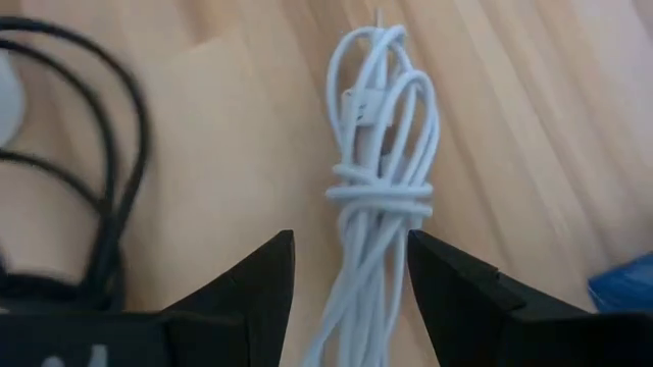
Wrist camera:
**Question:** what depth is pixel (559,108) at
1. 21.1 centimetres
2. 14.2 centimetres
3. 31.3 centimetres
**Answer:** 2

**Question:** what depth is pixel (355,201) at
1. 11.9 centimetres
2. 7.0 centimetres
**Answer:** 1

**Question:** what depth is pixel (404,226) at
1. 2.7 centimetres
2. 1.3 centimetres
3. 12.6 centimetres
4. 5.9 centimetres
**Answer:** 3

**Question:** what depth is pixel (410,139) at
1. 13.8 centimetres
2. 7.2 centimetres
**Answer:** 1

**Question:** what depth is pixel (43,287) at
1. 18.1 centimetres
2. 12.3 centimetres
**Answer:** 2

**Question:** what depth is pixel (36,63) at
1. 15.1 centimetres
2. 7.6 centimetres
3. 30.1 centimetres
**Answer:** 1

